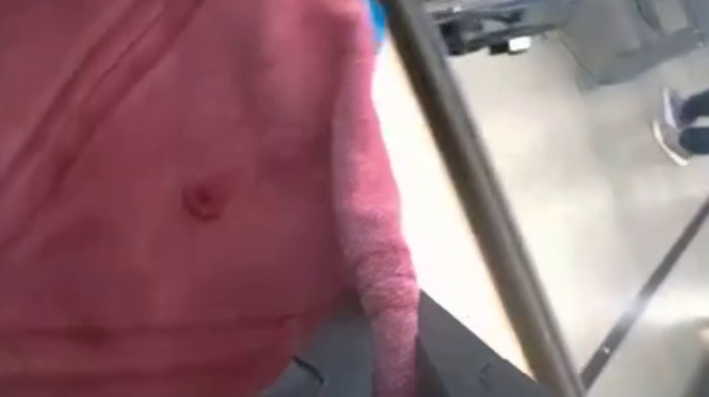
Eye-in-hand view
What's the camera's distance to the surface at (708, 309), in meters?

Roughly 2.95 meters.

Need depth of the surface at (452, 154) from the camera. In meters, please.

It's 0.35 meters away.

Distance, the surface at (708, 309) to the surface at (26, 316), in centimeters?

345 centimeters or so.

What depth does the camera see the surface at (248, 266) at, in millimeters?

Somewhere near 128 millimeters.

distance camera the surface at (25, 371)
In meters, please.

Close to 0.13 meters.

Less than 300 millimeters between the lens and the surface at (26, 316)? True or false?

True.

